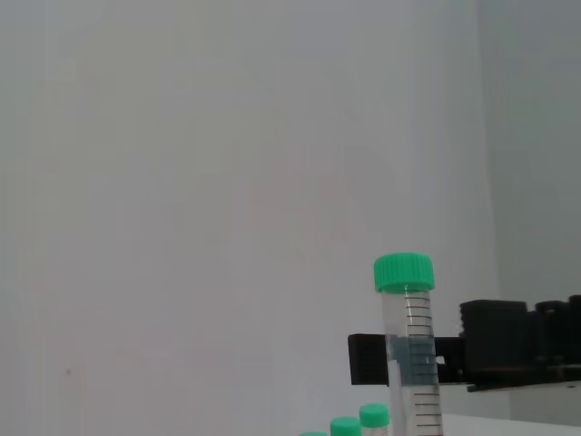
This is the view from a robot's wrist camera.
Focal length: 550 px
range to the point at (x=88, y=224): 45.9 cm
Euclidean distance the point at (x=122, y=309) to the point at (x=88, y=224): 7.7 cm
distance camera to the point at (x=438, y=41): 88.3 cm
the point at (x=152, y=303) z distance from camera: 49.6 cm
Euclidean distance the point at (x=86, y=367) to the point at (x=438, y=41): 71.7 cm
the point at (x=29, y=407) camera depth: 41.3 cm
the point at (x=86, y=367) depth (from camera): 44.8 cm
distance from camera to the point at (x=113, y=401): 46.1 cm
